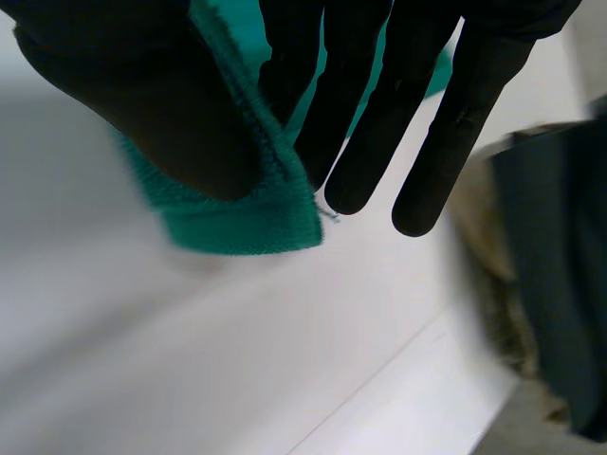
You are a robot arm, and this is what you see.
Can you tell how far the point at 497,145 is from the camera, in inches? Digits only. 15.0
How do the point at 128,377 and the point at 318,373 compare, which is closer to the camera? point at 128,377
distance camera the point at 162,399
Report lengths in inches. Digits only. 6.8
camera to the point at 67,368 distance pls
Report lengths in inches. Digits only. 6.0
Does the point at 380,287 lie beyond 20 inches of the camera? No.
